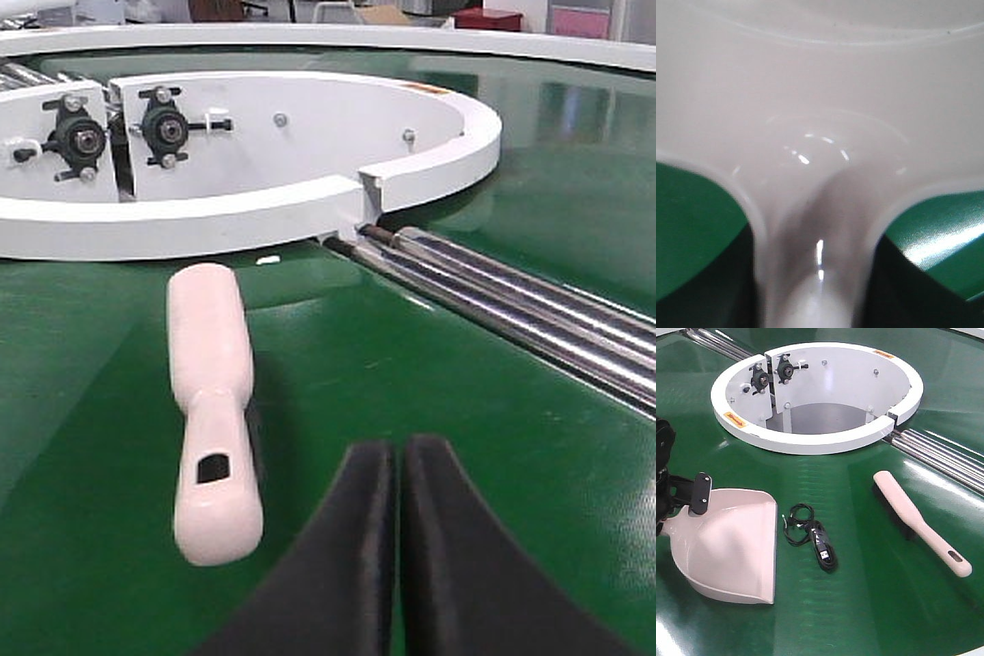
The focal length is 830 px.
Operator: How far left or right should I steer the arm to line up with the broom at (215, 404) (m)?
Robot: That's 0.071 meters left.
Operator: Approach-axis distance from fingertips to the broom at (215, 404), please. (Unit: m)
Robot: Approximately 0.195 meters.
